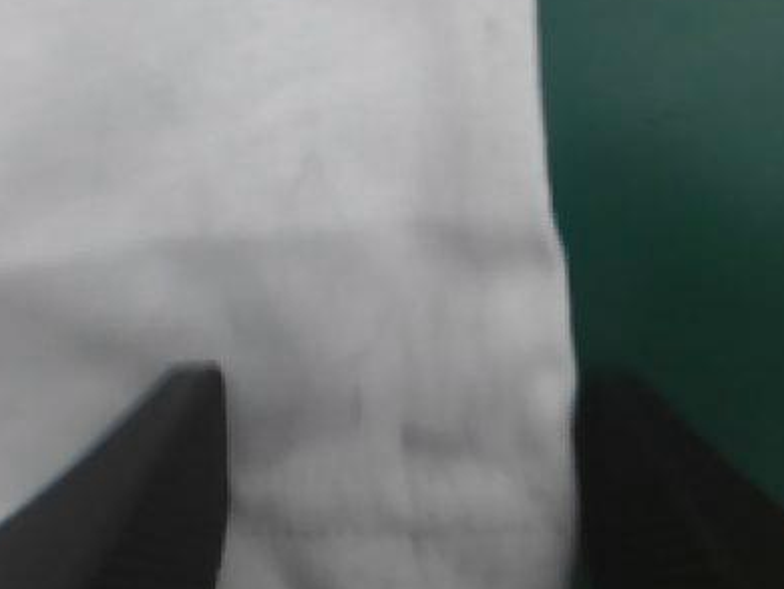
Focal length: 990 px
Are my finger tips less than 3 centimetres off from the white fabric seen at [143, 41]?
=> No
